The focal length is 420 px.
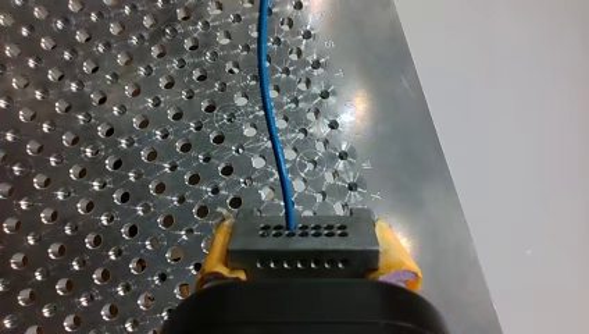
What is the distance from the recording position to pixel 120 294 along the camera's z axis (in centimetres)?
23.1

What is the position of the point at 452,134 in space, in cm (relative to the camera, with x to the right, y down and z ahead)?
(9.9, -2.8, 26.7)

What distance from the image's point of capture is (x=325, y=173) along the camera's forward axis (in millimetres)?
252

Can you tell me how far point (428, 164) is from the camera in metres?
0.26

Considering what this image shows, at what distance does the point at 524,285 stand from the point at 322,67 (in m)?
0.18

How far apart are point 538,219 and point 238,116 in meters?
0.20

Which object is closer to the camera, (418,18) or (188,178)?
(188,178)

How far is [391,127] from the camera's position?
0.855 feet

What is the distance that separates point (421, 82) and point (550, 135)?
9.2 centimetres

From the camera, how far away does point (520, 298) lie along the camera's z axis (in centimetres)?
25.6

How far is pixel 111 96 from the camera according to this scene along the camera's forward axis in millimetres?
247

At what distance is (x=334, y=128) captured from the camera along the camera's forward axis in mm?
257

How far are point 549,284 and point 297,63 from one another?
20.7 cm

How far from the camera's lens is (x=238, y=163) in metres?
0.25

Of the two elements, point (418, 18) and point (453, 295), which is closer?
point (453, 295)

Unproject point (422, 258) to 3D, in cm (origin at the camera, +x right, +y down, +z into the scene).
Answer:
(7.6, 4.7, 25.0)
